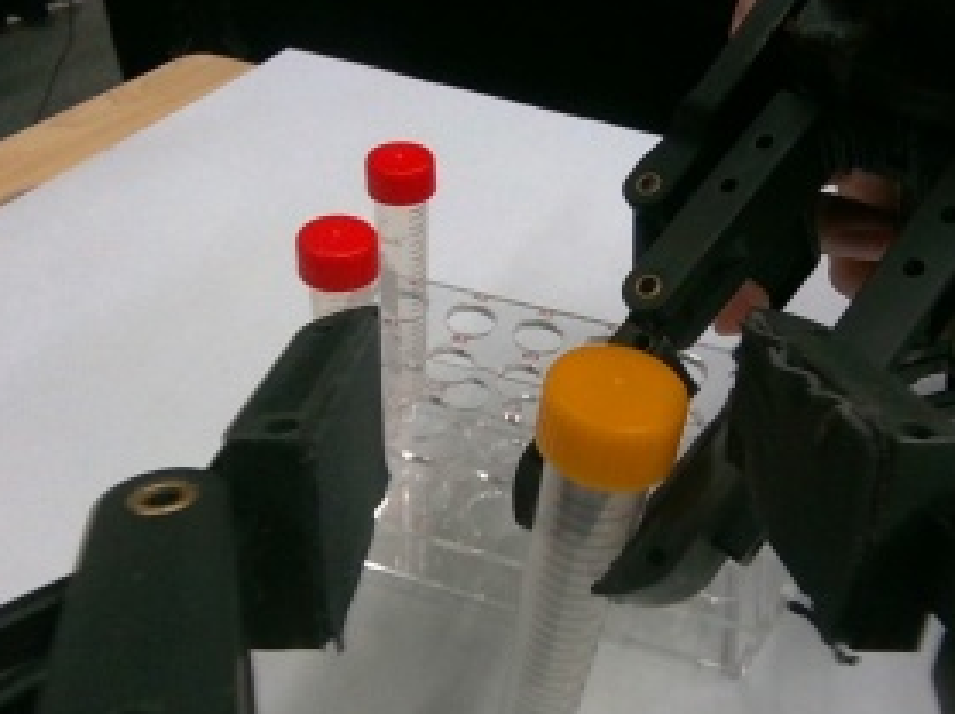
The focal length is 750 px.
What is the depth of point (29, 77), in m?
1.951
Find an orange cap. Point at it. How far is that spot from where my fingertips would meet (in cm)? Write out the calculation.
Where the fingertips would meet: at (554, 390), depth ≈ 11.4 cm
Orange cap: at (616, 396), depth ≈ 10.3 cm
Ahead = object depth - fingertip depth = 10.3 - 11.4 = -1.1 cm
Right of the fingertips ≈ 0.8 cm
Down from the fingertips ≈ 0.0 cm
Distance = sqrt(ahead^2 + right^2 + down^2) = sqrt((-1.1)^2 + 0.8^2 + 0.0^2) = 1.4 cm
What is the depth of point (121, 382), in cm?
31.8
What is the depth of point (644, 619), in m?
0.240
